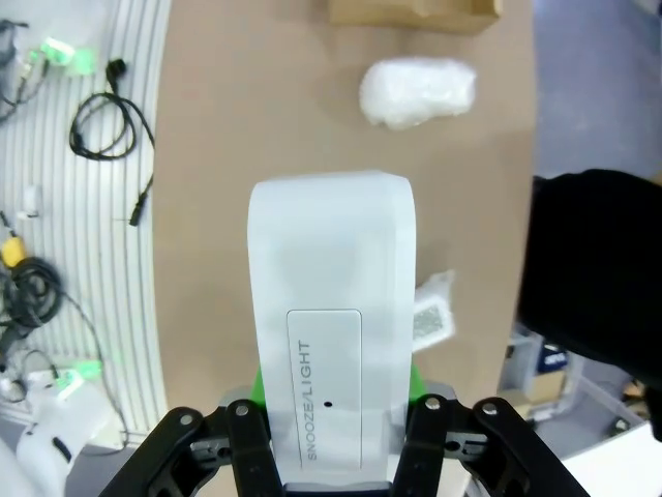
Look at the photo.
Of the point at 606,433 and the point at 93,417, the one with the larger depth is the point at 606,433.
The point at 256,478 appears at a camera distance of 76 millimetres.
Taking depth into account, the point at 93,417 and the point at 256,478 are 799 millimetres apart.
The camera's distance to the point at 242,441 comes out to 88 millimetres.
In camera coordinates, the point at 467,58 has a depth of 509 millimetres.
The point at 214,172 and the point at 242,441 are 476 millimetres apart.
Measured from the camera, the point at 364,64 is 500 millimetres away.
The actual distance between the point at 364,64 and the point at 467,58 is close to 167 millimetres.
